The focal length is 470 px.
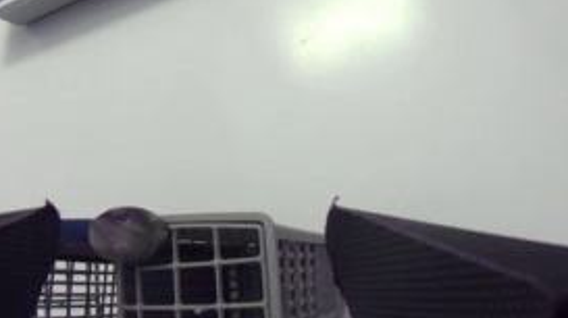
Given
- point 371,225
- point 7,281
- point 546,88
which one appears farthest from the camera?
point 546,88

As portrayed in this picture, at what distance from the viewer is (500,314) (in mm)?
55

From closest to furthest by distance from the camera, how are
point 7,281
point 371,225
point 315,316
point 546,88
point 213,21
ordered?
1. point 7,281
2. point 371,225
3. point 315,316
4. point 546,88
5. point 213,21

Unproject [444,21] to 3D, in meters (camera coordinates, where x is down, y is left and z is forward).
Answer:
(-0.085, -0.107, 0.286)

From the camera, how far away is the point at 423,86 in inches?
11.23

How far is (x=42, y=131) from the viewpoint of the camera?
0.397 m

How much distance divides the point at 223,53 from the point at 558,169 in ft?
0.806

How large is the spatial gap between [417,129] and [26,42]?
1.305 ft

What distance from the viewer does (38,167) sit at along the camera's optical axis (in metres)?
0.389

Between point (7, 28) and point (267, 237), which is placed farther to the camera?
point (7, 28)

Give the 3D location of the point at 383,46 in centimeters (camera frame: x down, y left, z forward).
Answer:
(-7.1, -6.7, 29.9)

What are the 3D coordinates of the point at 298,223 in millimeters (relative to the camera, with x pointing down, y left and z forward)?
(41, -10, 298)

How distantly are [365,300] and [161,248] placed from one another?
117mm

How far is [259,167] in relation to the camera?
1.032 ft

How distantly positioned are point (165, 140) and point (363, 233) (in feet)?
0.893

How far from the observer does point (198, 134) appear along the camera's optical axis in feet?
1.101

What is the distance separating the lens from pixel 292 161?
307 mm

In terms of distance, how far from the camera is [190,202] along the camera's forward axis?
1.074ft

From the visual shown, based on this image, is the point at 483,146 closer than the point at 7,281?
No

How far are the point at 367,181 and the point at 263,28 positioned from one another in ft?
0.444

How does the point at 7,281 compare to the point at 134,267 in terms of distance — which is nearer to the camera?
the point at 7,281

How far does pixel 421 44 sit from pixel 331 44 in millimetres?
61

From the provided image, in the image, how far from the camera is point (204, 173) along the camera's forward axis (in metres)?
0.328
